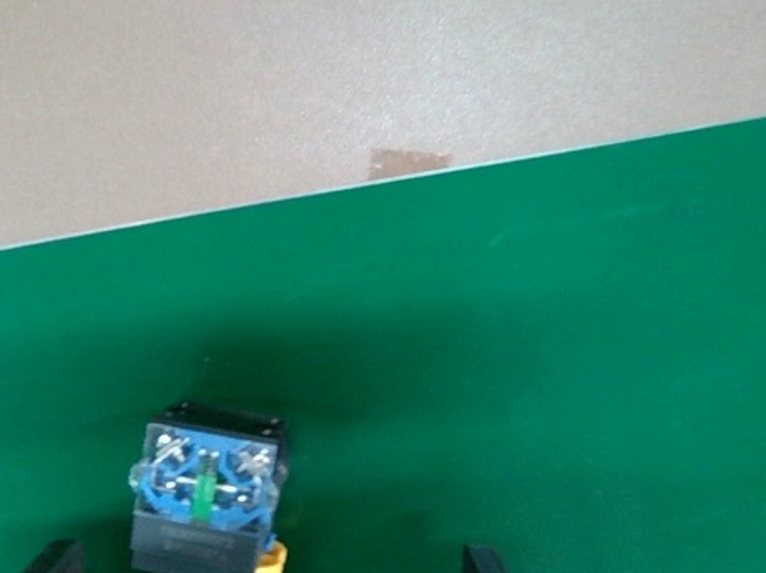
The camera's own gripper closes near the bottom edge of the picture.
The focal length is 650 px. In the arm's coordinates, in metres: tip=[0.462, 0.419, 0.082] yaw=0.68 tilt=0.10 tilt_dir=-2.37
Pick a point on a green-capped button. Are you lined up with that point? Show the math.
Green-capped button: pixel (203, 499)
Where the gripper would land: (290, 525)
Error right in the image ≈ -0.016 m
Error up in the image ≈ 0.020 m
Image right, in the arm's axes = (cos(yaw), sin(yaw)) = (cos(0.68), sin(0.68)) = (0.778, 0.629)
Image up, in the arm's axes = (-sin(yaw), cos(yaw)) = (-0.629, 0.778)
Move = error right × image right + error up × image up = -0.016 × (0.778, 0.629) + 0.020 × (-0.629, 0.778) = (-0.025, 0.005) m
Target = tip + move = (0.462, 0.419) + (-0.025, 0.005) = (0.437, 0.424) m
Length of the move = √((-0.025)² + 0.005²) = 0.025 m
Lined up (within 0.02 m)? 0.025 ≥ 0.02, so no
